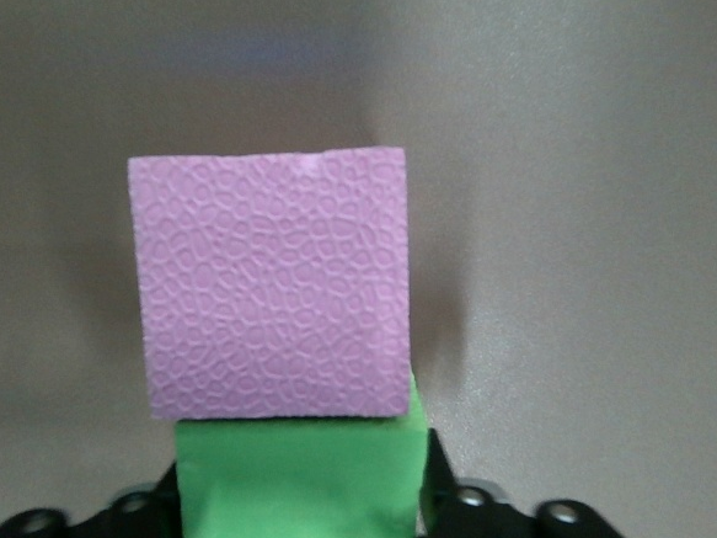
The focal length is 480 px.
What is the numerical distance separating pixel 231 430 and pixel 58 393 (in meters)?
0.106

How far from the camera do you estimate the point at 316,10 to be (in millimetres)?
157

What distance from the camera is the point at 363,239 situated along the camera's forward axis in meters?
0.101

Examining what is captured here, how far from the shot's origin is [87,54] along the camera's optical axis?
158 mm

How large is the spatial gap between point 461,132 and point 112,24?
123mm

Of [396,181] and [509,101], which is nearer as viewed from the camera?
[396,181]

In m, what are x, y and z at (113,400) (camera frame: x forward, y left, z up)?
(0.173, 0.091, -0.049)

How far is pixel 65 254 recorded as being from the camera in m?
0.166

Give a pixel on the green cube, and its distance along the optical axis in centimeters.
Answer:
(303, 481), 10.9 centimeters

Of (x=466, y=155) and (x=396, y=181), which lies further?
(x=466, y=155)

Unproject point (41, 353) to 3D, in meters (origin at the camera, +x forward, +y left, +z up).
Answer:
(0.170, 0.117, -0.031)

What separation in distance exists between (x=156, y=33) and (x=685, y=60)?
176 millimetres

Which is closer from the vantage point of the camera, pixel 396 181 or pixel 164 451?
pixel 396 181

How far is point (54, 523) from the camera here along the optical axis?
10.0 centimetres

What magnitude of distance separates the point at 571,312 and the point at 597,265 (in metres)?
0.018

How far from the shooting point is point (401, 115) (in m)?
0.161

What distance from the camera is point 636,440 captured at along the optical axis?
0.174 metres

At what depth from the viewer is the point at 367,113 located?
16.1 centimetres
